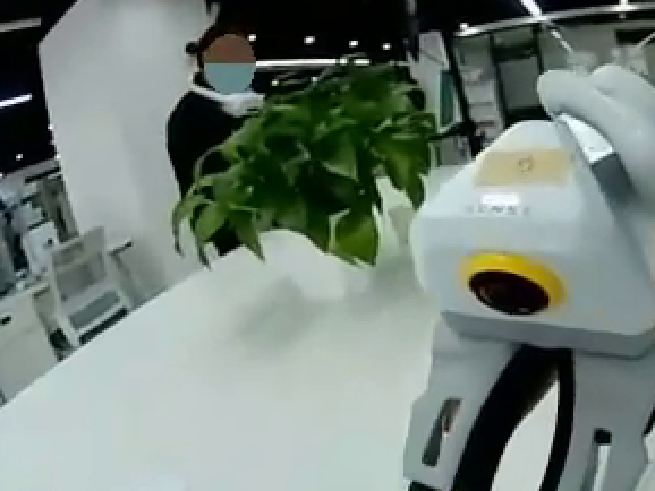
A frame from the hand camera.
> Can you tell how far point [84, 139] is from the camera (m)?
3.042 m
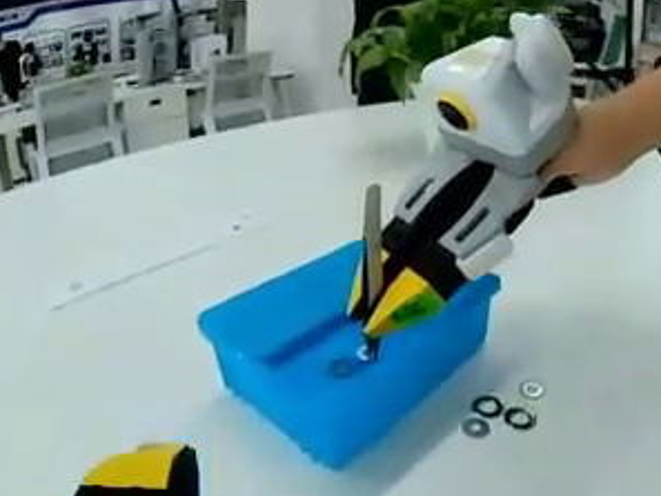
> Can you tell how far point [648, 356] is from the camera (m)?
0.274 m
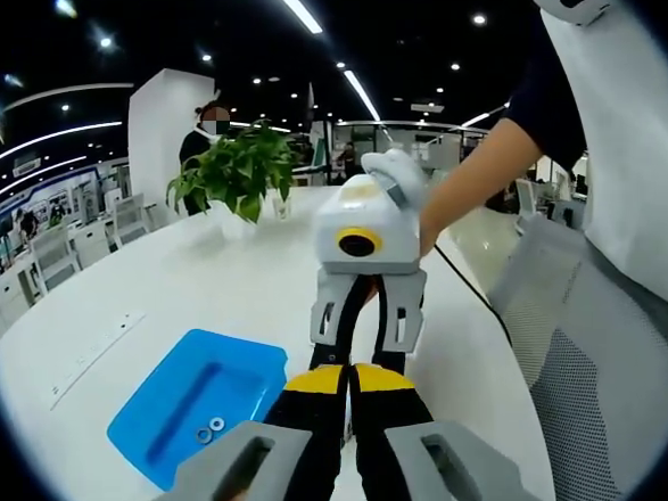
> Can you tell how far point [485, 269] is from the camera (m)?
2.138 m
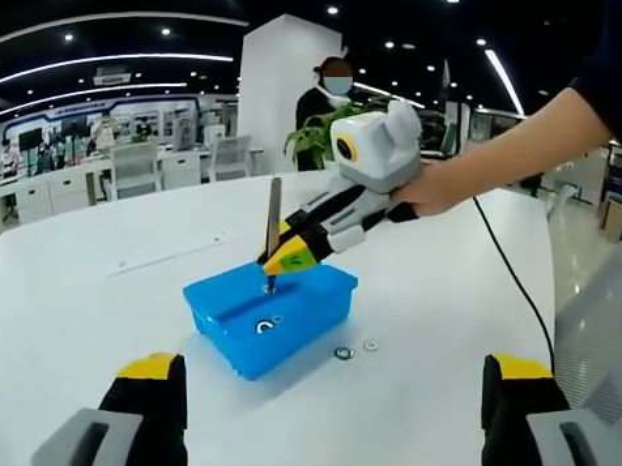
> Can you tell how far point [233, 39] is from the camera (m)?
3.639 m
